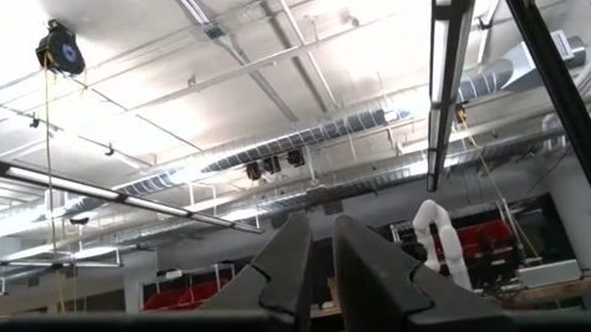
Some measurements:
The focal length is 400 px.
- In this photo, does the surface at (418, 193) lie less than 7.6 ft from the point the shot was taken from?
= nope
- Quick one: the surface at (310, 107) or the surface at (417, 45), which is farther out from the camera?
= surface at (310, 107)
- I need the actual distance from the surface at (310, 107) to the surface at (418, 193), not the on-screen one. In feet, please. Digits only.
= 7
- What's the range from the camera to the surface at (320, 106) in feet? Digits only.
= 13
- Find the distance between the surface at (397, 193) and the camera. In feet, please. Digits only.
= 17
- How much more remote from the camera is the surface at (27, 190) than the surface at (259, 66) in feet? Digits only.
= 4
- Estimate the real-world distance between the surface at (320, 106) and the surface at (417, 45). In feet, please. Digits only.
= 4
